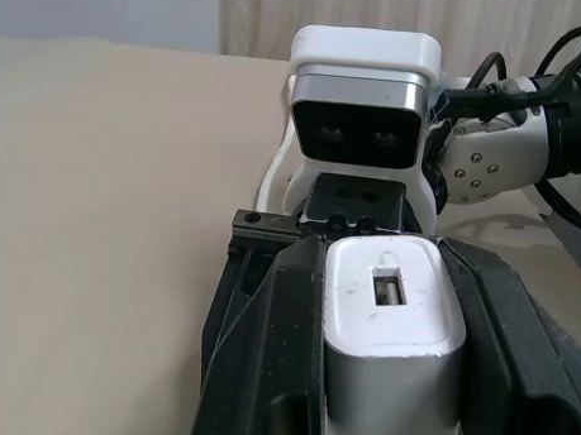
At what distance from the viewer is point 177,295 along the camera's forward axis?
0.240 m

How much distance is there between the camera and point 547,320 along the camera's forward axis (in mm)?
66

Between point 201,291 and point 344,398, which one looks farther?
point 201,291

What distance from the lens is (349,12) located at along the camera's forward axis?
140.3 centimetres

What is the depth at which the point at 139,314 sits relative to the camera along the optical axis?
228mm

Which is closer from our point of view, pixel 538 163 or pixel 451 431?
pixel 451 431

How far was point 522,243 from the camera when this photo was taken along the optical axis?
297 mm

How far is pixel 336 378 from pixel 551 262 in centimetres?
25.5

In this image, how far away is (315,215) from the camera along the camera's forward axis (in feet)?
0.598

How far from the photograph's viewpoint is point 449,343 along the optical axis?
0.230 feet

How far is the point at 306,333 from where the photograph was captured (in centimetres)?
6.8

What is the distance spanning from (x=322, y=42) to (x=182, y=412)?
139 millimetres

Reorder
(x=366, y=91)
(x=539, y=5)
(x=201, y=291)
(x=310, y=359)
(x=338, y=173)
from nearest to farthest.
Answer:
(x=310, y=359), (x=366, y=91), (x=338, y=173), (x=201, y=291), (x=539, y=5)

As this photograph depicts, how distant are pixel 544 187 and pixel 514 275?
10.10 inches

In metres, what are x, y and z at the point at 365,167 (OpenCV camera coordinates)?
(0.028, -0.019, 0.185)

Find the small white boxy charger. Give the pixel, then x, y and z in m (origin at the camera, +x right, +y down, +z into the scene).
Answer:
[390,391], at (0.015, 0.025, 0.071)

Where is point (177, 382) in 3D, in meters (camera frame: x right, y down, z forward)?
(-0.043, 0.064, 0.197)

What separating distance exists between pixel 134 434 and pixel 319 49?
0.472 feet
